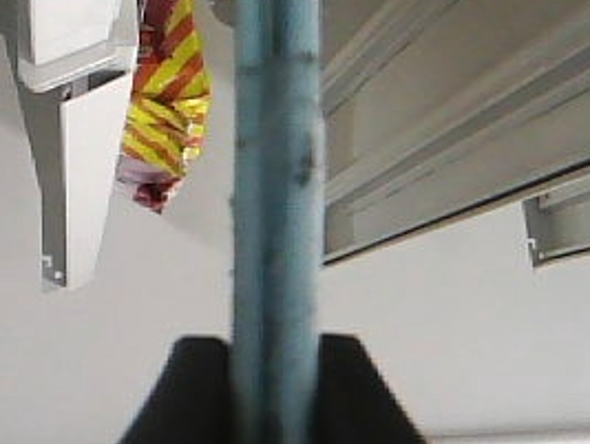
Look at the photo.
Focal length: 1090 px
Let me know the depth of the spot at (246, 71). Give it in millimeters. 108
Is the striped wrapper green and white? No, its stripes are red and yellow.
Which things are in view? A blue bar, two dark gripper fingers, a striped shiny wrapper, a white bracket-like piece and grey ridged panels are in view.
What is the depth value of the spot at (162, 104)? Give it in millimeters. 639
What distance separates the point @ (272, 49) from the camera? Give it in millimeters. 106
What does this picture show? A blue vertical bar runs down the middle of the view between two dark gripper fingers, with grey and white metal-looking pieces and a red and yellow striped wrapper against a pale background.
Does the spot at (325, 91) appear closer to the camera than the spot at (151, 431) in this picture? No.
